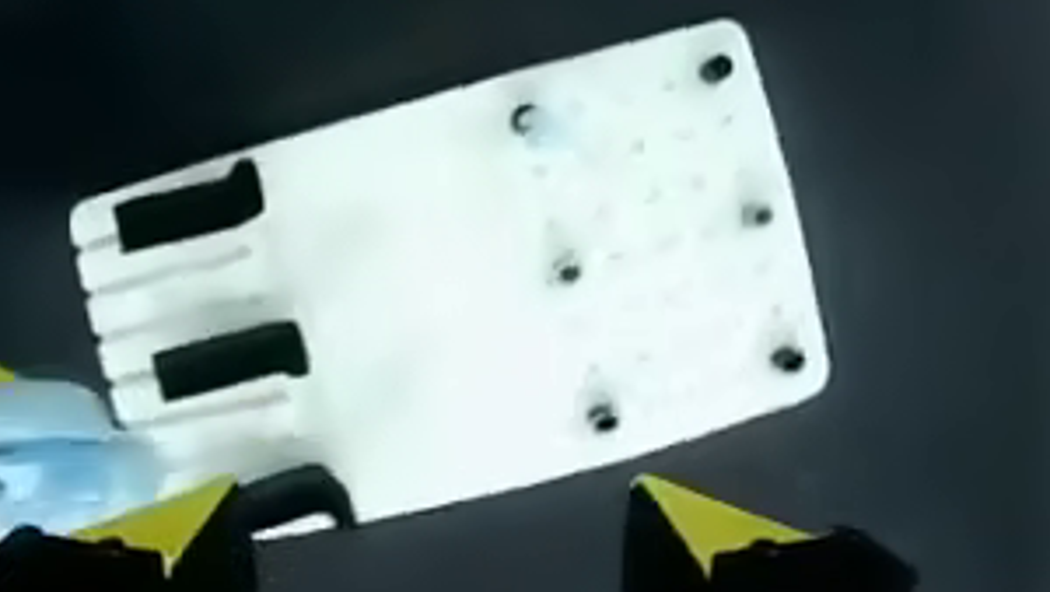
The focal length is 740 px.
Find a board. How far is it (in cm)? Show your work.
Location: (449, 271)
Endpoints: (401, 104), (502, 490)
Span in the image = sqrt((502 - 401)**2 + (490 - 104)**2) = 399 px
Actual span ~ 16.0 cm
Depth = focal length * actual span / span in the image = 740 * 16.0 / 399 = 29.7 cm
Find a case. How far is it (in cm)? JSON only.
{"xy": [43, 457], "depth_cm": 15.2}
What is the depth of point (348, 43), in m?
0.296
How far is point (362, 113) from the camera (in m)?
0.296
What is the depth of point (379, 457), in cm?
28.7
